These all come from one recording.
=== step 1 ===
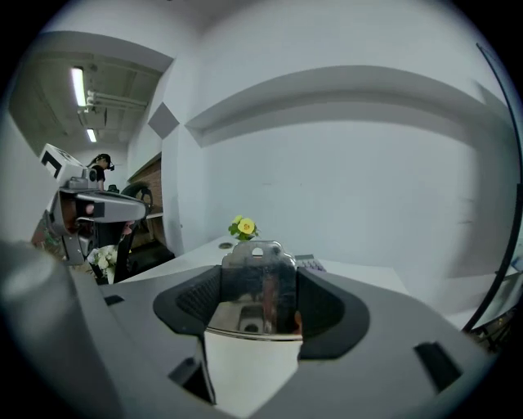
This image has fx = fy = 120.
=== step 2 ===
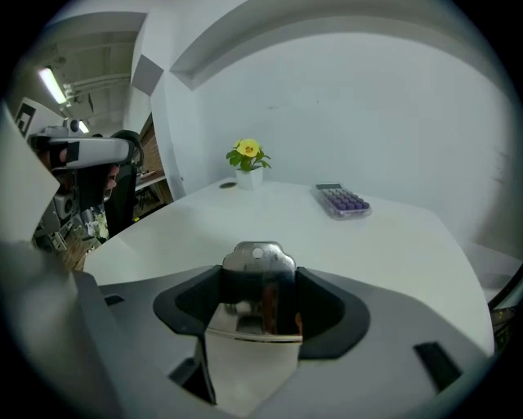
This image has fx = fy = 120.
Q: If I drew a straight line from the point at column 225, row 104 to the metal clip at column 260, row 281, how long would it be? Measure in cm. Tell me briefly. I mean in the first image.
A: Around 79.0 cm, point to point.
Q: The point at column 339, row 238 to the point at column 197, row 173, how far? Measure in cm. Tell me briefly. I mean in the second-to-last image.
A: Somewhere around 100.1 cm.
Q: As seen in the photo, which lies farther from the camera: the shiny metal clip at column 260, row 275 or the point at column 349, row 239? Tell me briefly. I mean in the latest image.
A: The point at column 349, row 239 is further.
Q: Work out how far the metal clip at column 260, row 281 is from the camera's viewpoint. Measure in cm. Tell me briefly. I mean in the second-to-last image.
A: 8.4 cm, roughly.
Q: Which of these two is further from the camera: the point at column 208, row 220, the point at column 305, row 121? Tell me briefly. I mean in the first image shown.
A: Farther: the point at column 208, row 220
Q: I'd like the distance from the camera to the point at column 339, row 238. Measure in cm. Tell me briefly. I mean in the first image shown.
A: It's roughly 49.1 cm from the lens.
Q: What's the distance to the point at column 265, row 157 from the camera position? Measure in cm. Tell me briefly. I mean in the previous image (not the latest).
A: About 61.0 cm.
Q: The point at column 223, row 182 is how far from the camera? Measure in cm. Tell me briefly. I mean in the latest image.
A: Maybe 50.9 cm.
